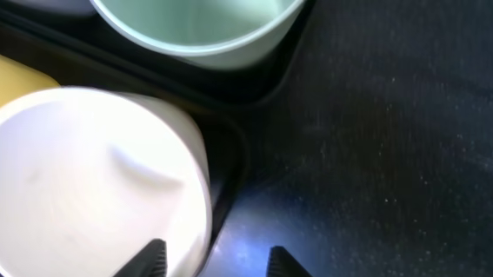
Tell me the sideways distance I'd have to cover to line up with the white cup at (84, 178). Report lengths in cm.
left by 5.7 centimetres

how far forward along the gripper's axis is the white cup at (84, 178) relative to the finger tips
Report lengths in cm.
3.2 centimetres

